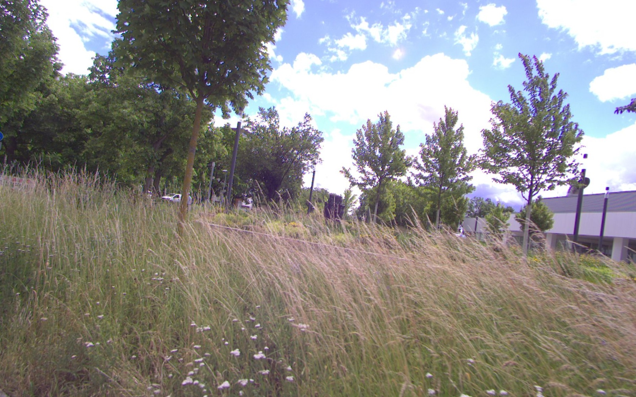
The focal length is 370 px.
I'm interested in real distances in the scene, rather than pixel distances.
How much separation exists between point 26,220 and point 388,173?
52.2ft

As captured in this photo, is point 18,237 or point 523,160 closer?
point 18,237

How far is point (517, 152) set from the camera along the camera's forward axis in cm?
1048

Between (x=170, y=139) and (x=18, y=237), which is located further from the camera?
(x=170, y=139)

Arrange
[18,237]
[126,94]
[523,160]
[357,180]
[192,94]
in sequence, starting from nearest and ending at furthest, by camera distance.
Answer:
[18,237]
[192,94]
[523,160]
[357,180]
[126,94]

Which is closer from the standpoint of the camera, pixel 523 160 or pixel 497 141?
pixel 523 160

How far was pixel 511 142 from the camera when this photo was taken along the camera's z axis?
11.5 metres

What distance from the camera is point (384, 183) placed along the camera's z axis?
18219 millimetres

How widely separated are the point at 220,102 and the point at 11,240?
12.4 feet

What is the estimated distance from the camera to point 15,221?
16.0 ft

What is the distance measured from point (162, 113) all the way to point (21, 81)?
31.1ft

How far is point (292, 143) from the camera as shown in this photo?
3270cm

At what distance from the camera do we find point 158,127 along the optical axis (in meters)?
21.1

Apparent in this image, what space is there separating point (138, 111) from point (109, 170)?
1052cm

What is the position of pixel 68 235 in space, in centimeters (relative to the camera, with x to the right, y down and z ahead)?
(-356, 51, 519)

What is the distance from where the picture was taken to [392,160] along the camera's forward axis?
18.7m

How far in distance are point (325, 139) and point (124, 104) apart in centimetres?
1888

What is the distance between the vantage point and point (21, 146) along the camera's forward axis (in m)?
28.0

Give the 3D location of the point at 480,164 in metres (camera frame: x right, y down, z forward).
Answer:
(5.54, -1.11, 12.55)

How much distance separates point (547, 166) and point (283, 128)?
2804 cm

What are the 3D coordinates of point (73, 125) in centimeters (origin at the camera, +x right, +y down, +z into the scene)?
(-1756, -501, 2630)

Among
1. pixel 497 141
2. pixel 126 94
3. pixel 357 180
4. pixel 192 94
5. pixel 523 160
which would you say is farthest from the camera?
pixel 126 94

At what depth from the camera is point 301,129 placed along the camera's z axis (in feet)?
122
